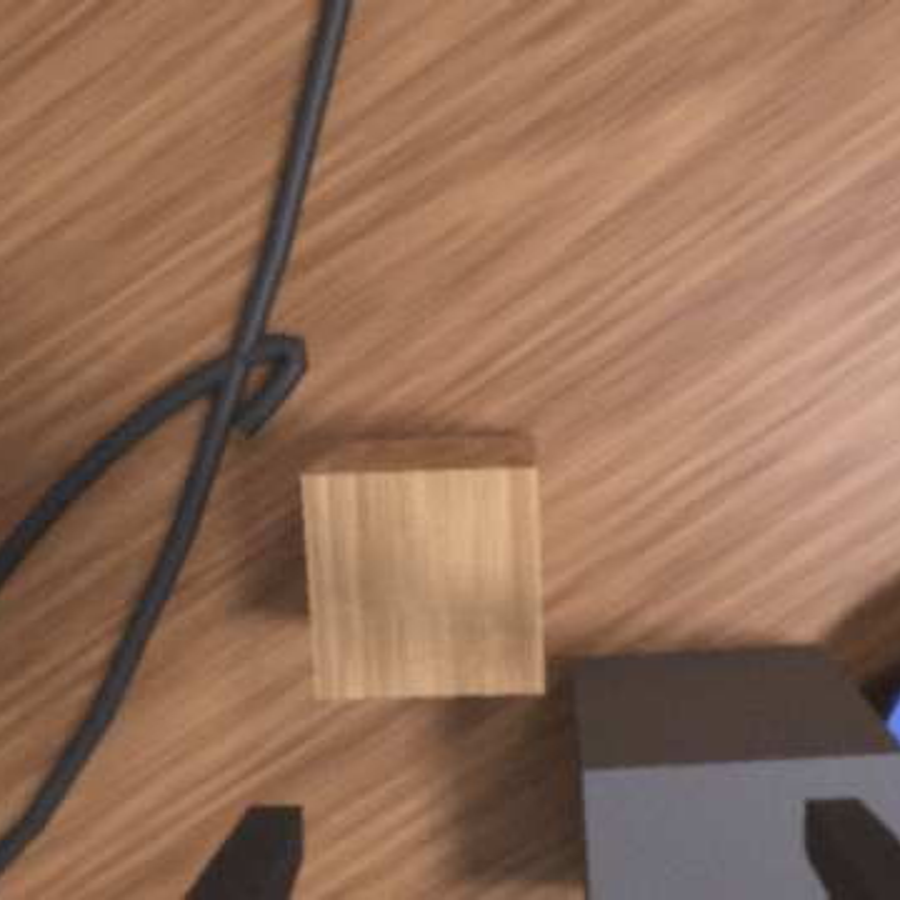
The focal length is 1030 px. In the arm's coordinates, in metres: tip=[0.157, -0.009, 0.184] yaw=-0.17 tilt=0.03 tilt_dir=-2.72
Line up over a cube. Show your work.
Cube: pixel (426, 568)
Where the gripper would land: (541, 590)
Gap right in the image ≈ -0.023 m
Gap up in the image ≈ 0.017 m
Image right, in the arm's axes = (cos(yaw), sin(yaw)) = (cos(-0.17), sin(-0.17)) = (0.986, -0.169)
Image up, in the arm's axes = (-sin(yaw), cos(yaw)) = (0.169, 0.986)
Move = gap right × image right + gap up × image up = -0.023 × (0.986, -0.169) + 0.017 × (0.169, 0.986) = (-0.020, 0.021) m
New position = tip + move = (0.157, -0.009) + (-0.020, 0.021) = (0.137, 0.012) m
Distance to move = √((-0.020)² + 0.021²) = 0.029 m
Lined up to begin with (within 0.02 m)? 0.029 ≥ 0.02, so no
